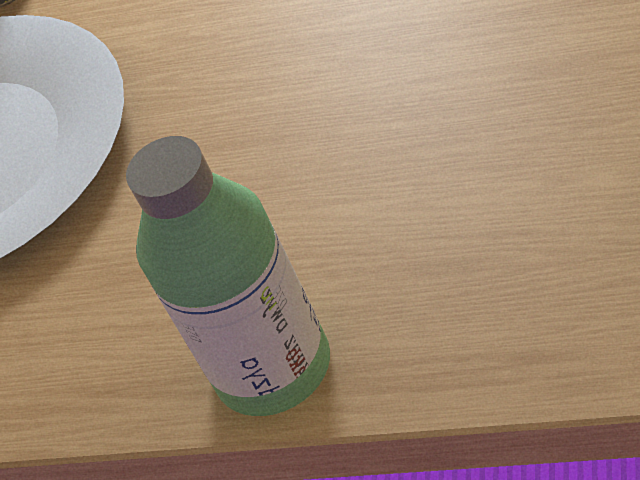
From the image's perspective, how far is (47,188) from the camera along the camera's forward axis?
784 mm

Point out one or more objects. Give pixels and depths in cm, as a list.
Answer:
- bottle (225, 280): 60.5 cm

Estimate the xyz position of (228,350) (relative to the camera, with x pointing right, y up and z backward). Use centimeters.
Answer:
(-3.7, -4.4, -63.6)

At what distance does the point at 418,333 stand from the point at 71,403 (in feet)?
0.521

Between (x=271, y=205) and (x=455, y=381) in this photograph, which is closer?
(x=455, y=381)

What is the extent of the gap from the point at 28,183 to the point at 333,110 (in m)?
0.159

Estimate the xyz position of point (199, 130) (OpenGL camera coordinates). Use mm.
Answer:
(-60, 55, -795)

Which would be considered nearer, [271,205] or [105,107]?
[271,205]

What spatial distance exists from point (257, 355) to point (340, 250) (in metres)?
0.095

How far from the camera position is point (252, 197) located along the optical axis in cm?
61.9

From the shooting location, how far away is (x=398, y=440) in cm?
64.8

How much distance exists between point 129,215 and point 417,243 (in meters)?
0.151

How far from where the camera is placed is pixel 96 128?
799 millimetres

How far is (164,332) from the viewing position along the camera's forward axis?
71.7cm

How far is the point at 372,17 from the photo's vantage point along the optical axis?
2.660 feet

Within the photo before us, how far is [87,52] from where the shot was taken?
0.837 meters

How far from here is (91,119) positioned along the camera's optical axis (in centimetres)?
80.5
